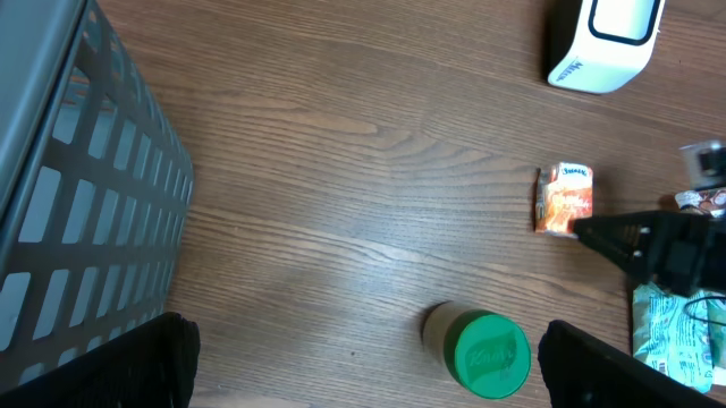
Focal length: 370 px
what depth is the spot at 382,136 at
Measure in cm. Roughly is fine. 39 centimeters
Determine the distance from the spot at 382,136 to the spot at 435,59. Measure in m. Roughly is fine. 0.11 meters
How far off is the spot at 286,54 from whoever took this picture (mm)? 391 millimeters
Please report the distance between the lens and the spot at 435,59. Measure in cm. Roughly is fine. 41 centimeters
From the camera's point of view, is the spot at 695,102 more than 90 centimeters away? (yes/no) no
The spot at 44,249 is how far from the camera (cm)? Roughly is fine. 13 centimeters
